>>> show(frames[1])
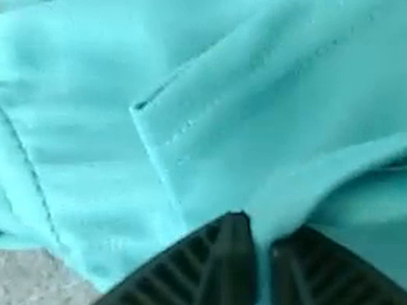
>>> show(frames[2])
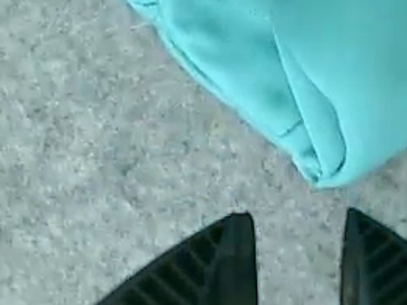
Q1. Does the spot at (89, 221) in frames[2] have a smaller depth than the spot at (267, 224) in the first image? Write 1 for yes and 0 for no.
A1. 0

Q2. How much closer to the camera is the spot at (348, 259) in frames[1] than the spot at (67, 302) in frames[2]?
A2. 10.6 cm

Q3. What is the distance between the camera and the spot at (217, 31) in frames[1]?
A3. Approx. 16.2 cm

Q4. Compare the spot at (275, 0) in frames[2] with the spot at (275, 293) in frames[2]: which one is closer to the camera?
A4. The spot at (275, 0) in frames[2]

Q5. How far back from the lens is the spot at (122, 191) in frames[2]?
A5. Approx. 20.3 cm

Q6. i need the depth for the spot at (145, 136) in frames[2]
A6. Approx. 19.7 cm

